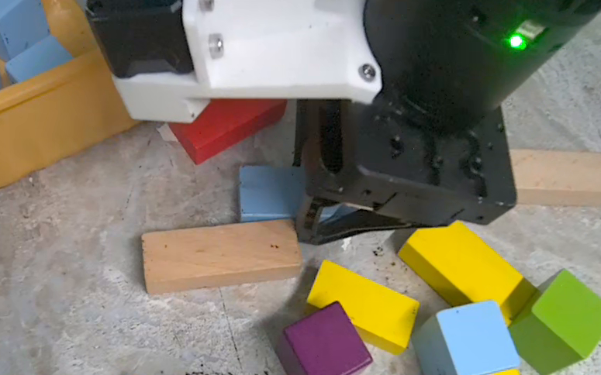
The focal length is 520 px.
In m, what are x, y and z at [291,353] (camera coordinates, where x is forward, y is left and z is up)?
(0.216, 0.004, -0.067)

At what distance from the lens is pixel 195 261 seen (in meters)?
0.243

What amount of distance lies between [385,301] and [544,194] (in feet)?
0.372

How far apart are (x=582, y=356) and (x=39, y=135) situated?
0.857 feet

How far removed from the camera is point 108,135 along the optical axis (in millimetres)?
275

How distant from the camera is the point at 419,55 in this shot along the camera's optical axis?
17.3cm

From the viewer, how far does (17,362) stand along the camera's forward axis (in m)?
0.218

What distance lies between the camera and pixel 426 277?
270mm

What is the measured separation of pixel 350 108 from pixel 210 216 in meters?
0.116

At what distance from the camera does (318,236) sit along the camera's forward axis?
25.7cm

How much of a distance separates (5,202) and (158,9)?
15.0 centimetres

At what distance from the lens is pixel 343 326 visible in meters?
0.221

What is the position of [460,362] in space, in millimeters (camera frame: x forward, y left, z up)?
(221, -67, -71)

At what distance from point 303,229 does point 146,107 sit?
94 mm

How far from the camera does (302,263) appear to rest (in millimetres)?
255

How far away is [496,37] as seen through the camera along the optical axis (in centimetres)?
15.8

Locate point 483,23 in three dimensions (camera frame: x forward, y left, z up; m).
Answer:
(0.157, -0.048, 0.039)

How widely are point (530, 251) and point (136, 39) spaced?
0.226 metres
